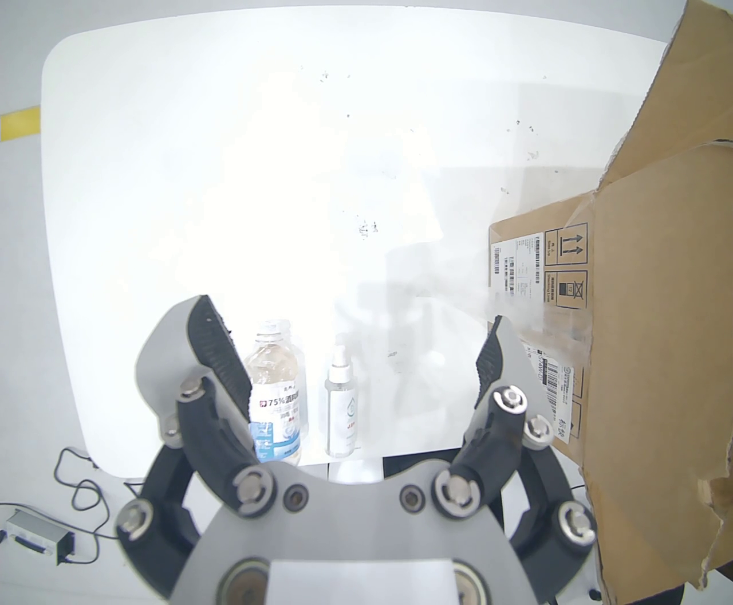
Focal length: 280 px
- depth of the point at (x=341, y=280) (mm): 352
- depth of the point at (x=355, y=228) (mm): 346
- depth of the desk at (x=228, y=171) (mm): 328
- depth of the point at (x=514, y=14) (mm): 333
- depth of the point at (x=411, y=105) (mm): 336
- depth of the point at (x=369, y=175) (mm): 341
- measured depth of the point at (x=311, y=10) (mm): 317
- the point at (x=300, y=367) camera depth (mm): 361
